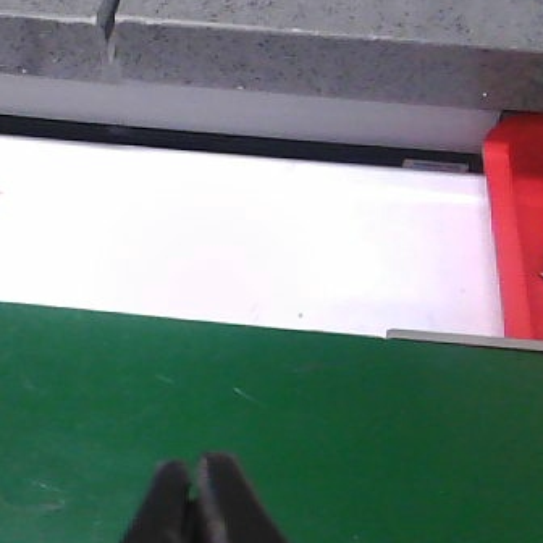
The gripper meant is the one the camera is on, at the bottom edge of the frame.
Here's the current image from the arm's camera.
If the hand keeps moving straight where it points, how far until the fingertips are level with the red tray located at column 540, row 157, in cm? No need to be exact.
Roughly 36 cm

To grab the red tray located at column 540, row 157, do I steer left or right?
Right

